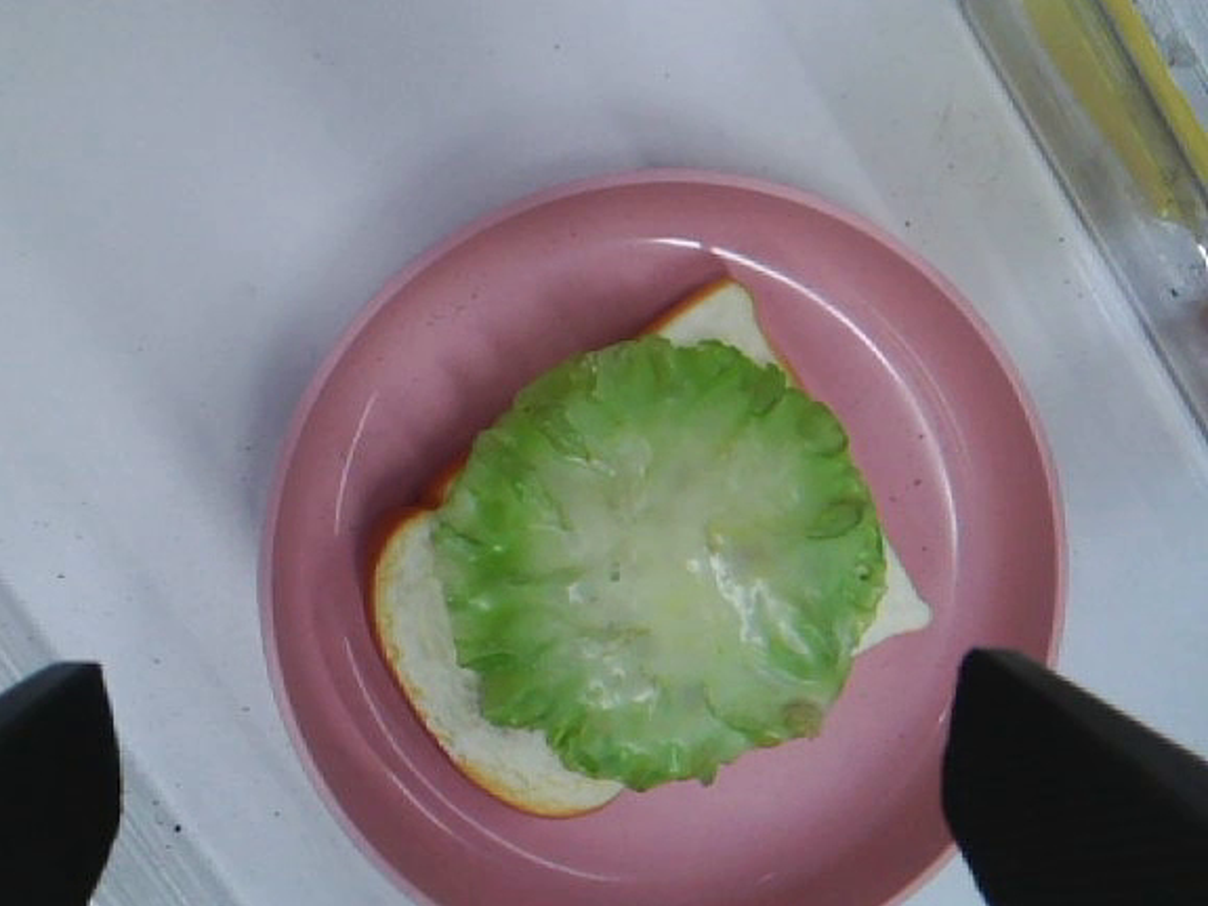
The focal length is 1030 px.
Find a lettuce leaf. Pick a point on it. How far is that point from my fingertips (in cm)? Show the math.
Where the fingertips would meet: pixel (531, 729), depth ≈ 12.1 cm
Lettuce leaf: pixel (660, 558), depth ≈ 26.6 cm
Ahead = object depth - fingertip depth = 26.6 - 12.1 = 14.5 cm
Right of the fingertips ≈ 3.3 cm
Down from the fingertips ≈ -0.6 cm
Total distance = √(ahead² + right² + down²) = √(14.5² + 3.3² + (-0.6)²) = 14.9 cm
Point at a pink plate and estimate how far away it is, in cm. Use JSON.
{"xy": [316, 482], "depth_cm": 27.1}
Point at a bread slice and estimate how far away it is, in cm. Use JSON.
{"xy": [414, 631], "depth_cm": 26.4}
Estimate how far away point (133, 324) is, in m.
0.278
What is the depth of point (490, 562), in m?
0.259
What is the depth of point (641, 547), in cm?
26.5
